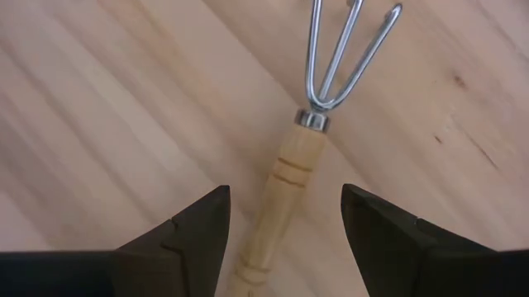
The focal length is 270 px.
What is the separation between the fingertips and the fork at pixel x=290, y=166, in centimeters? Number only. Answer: 1.2
